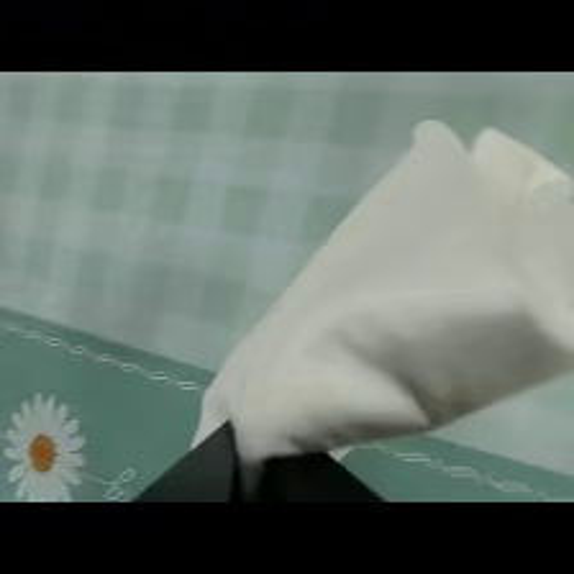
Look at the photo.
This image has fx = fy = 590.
As for the spot at 226,442 and the spot at 249,283, the farther away is the spot at 249,283.
The spot at 67,375 has a depth from the camera of 64.4 cm.
Relative to the camera, the spot at 311,216 sits at a depth of 50.1 cm.
The depth of the spot at 124,160 is 60.5 cm.
The spot at 165,144 and the spot at 226,442 sit about 46.4 cm from each other.
The scene depth at the spot at 70,447 is 64.1 cm.
The distance from the camera to the spot at 165,144 comes out to 57.7 cm.
